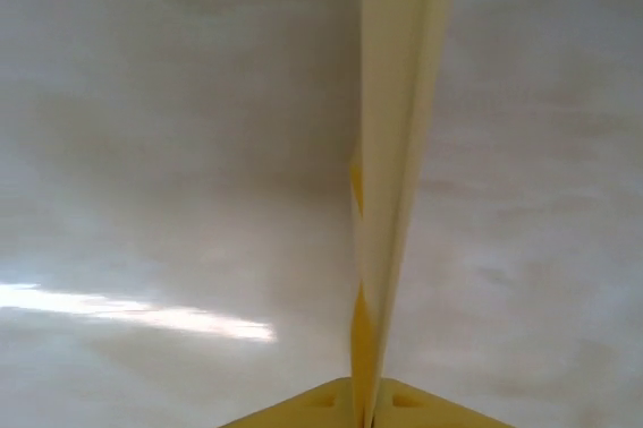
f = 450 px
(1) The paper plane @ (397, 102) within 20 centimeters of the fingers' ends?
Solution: yes
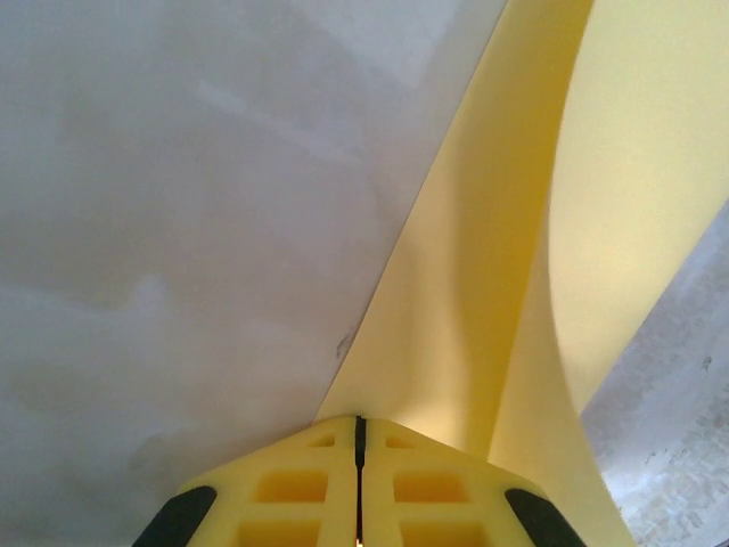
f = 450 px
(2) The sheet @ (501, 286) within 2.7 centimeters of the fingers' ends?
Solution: no
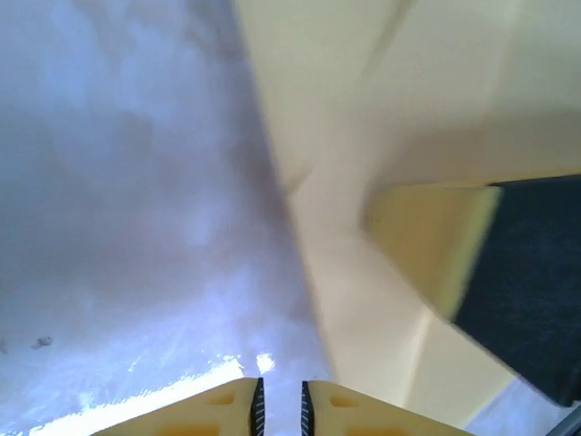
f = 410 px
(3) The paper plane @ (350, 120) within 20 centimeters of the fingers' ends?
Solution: yes
